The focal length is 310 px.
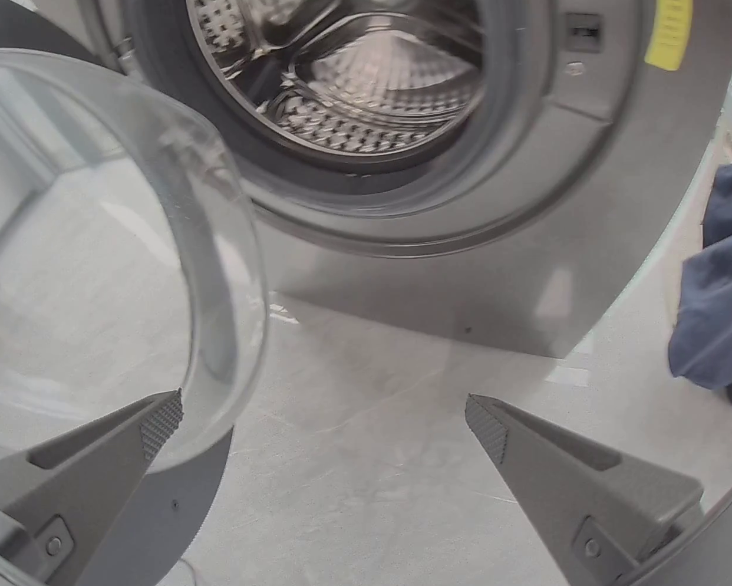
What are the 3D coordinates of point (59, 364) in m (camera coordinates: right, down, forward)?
(-0.979, 0.284, 0.705)

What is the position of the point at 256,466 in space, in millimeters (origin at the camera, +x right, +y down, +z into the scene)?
(-181, 311, 489)

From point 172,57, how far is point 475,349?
57.5 cm

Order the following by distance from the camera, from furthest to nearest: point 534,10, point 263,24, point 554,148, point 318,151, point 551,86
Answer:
point 263,24, point 318,151, point 554,148, point 551,86, point 534,10

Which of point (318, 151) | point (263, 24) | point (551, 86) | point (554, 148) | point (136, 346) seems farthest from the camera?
point (136, 346)

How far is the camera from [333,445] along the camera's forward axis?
48.7 centimetres

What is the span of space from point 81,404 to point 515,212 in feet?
3.458

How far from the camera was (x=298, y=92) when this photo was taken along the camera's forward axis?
18.71 inches

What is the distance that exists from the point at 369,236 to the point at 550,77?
0.236m

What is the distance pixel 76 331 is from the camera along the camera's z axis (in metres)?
0.768

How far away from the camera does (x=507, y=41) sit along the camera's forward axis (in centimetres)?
12.8

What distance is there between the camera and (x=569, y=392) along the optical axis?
440 mm

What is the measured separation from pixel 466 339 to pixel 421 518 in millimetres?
278

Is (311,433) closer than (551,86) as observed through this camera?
No

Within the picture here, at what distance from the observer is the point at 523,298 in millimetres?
340

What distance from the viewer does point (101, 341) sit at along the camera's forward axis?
2.372ft

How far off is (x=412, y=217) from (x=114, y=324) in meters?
0.940

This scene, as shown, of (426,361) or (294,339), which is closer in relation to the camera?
(426,361)

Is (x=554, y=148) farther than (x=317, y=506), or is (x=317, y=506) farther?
(x=317, y=506)

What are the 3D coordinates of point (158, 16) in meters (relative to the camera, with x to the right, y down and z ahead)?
(-0.170, -0.233, 0.156)

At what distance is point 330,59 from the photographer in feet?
1.379

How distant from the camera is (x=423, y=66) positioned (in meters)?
0.388

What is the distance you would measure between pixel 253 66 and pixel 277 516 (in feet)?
2.471
